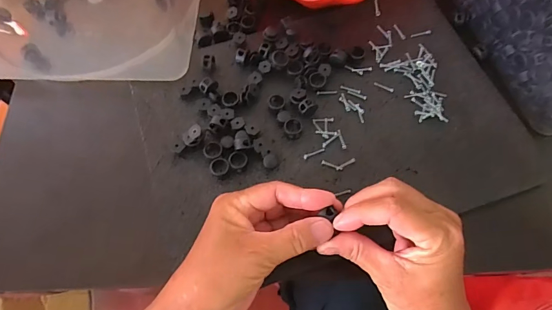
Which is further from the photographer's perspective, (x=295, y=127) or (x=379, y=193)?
(x=295, y=127)

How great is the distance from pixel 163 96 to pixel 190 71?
0.124 feet

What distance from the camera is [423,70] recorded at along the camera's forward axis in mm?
372

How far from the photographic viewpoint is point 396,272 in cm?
25.3

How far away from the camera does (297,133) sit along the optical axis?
350 millimetres

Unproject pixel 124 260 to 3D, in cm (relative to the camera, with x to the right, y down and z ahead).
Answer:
(-13.1, 9.2, 32.9)

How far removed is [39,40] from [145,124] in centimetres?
18.3

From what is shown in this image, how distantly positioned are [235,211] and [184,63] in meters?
0.193

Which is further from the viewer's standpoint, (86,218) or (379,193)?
(86,218)

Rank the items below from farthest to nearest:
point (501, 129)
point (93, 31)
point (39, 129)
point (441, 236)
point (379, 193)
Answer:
point (93, 31) → point (39, 129) → point (501, 129) → point (379, 193) → point (441, 236)

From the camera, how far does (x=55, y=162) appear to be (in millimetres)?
370

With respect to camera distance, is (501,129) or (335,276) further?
(335,276)

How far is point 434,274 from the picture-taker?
0.243 metres

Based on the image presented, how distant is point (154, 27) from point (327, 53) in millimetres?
209

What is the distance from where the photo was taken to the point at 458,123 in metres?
0.349

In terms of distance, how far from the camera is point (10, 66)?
41.7cm

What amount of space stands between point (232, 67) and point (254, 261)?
221 millimetres

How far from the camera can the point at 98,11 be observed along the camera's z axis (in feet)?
1.477

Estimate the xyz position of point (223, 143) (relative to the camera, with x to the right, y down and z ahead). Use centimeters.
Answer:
(-4.8, -1.1, 34.5)

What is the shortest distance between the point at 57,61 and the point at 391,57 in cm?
36.6

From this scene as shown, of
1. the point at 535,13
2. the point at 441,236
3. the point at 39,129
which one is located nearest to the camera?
the point at 441,236

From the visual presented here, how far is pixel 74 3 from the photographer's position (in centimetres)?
44.8

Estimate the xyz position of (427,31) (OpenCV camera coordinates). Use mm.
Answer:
(159, -130, 392)
